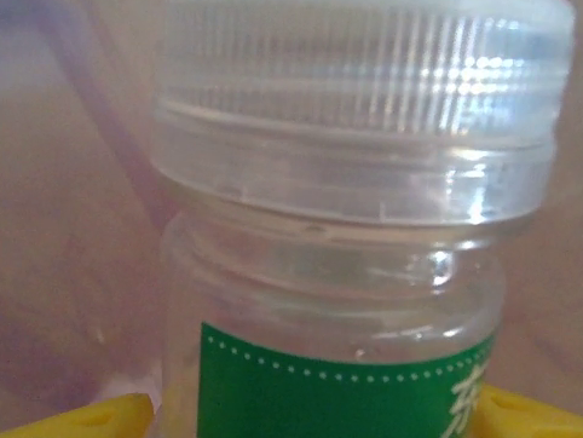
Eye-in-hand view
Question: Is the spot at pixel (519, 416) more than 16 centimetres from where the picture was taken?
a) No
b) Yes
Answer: a

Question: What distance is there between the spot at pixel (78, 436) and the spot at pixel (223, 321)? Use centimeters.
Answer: 3.1 centimetres

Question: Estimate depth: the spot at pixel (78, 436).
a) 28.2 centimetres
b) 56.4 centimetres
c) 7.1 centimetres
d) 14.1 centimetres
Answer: c

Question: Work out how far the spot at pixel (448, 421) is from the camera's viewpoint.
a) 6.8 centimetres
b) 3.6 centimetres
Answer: a

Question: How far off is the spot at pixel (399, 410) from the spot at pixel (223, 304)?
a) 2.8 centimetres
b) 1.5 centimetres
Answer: a

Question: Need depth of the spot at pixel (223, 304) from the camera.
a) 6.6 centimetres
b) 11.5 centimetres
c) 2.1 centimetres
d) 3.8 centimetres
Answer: a

